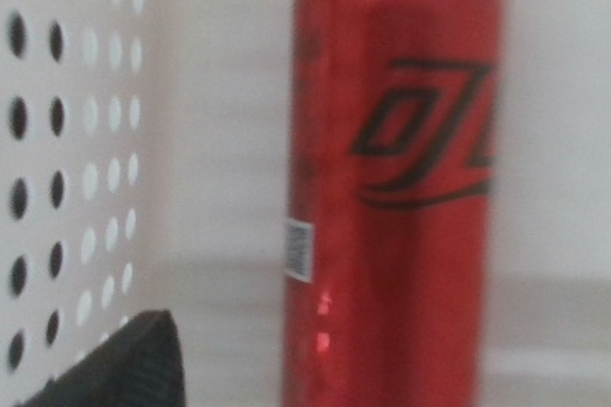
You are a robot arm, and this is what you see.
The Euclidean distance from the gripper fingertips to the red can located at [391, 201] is 0.062 metres.
